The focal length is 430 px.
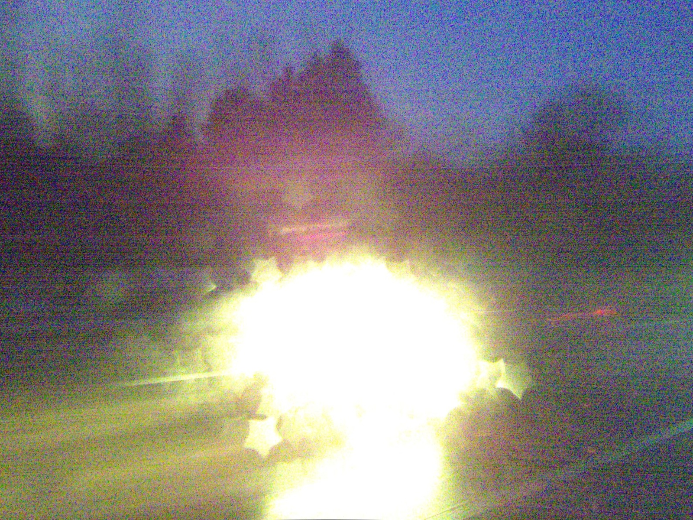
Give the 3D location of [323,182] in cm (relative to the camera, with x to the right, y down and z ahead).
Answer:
(-110, -354, 2032)

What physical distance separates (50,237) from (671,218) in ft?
127

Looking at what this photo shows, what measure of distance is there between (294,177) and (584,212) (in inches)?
755

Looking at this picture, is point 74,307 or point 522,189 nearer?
point 74,307

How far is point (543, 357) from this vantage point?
17.6 feet

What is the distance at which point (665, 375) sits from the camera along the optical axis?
19.9 ft

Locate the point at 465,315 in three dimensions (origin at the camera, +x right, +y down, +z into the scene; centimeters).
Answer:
(136, 61, 495)

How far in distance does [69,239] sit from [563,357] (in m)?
13.4

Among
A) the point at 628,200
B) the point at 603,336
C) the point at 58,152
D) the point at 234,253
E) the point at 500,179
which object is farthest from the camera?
the point at 628,200

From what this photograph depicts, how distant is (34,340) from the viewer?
26.0 ft

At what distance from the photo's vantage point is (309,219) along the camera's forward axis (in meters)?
17.8

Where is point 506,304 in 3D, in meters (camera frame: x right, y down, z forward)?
(1.90, 0.51, 5.16)

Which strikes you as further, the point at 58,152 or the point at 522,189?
the point at 522,189

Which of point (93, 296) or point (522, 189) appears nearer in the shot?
point (93, 296)

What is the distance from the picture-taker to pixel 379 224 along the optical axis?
18.9m

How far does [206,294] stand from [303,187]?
8414 millimetres

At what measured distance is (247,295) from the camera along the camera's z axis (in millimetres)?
13502

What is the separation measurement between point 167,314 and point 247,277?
3444 mm

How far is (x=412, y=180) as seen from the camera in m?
20.4

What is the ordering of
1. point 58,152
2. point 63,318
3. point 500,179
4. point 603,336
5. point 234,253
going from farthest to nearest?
point 500,179 > point 58,152 > point 234,253 > point 63,318 > point 603,336

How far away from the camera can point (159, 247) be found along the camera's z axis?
14094 mm

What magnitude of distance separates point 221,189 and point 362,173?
658 centimetres

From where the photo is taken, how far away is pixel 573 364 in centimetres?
596
